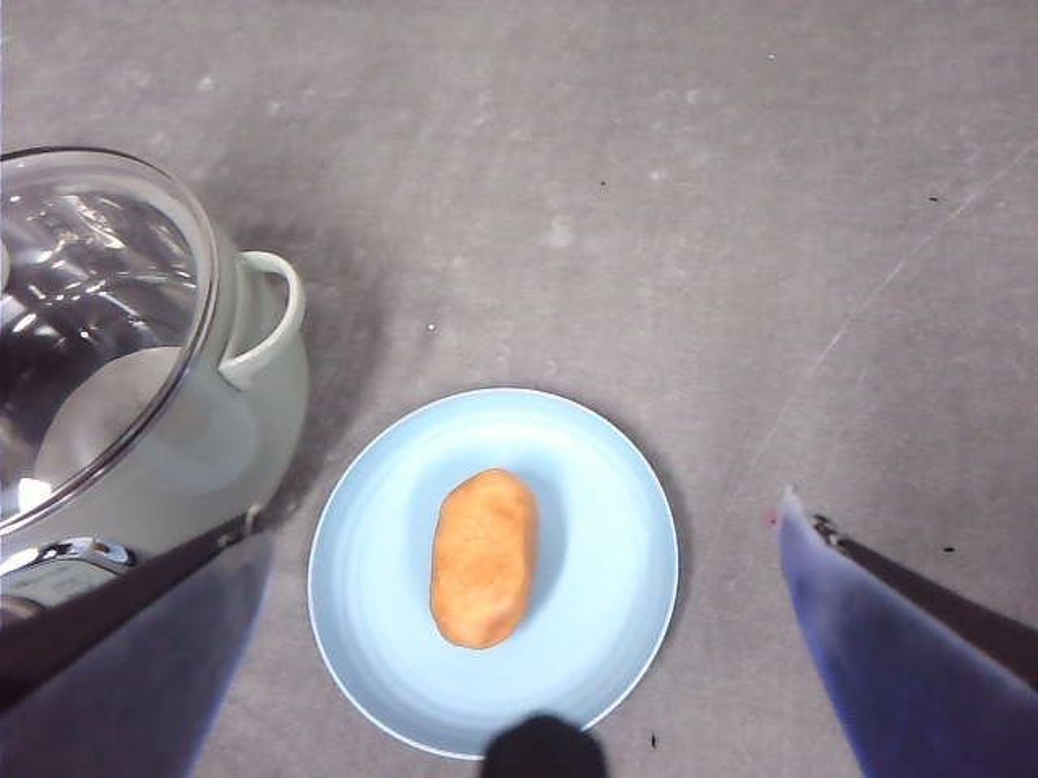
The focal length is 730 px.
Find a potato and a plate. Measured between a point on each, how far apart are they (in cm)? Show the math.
Potato: pixel (484, 556), depth: about 35.9 cm
Plate: pixel (617, 550), depth: about 40.8 cm
Gap in the image plane: about 7.1 cm
Depth gap = 40.8 - 35.9 = 4.9 cm
Total distance = sqrt(gap in the image plane^2 + depth gap^2) = sqrt(7.1^2 + 4.9^2) = 8.6 cm
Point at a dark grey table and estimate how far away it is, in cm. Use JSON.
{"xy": [730, 211], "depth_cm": 51.5}
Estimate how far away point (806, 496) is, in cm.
41.5
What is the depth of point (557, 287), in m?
0.503
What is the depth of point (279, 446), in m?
0.418
